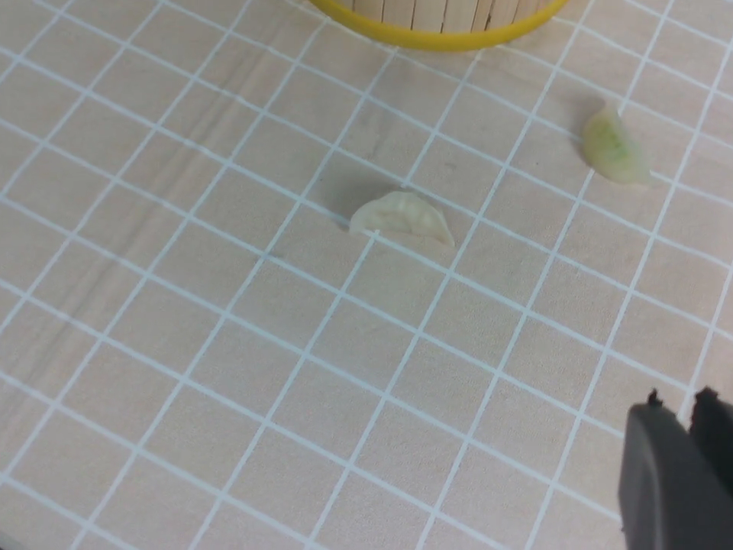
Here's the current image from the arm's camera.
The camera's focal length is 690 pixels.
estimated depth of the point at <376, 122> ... 436 millimetres
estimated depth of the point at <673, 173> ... 429 millimetres
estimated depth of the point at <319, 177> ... 421 millimetres
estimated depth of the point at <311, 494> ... 353 millimetres
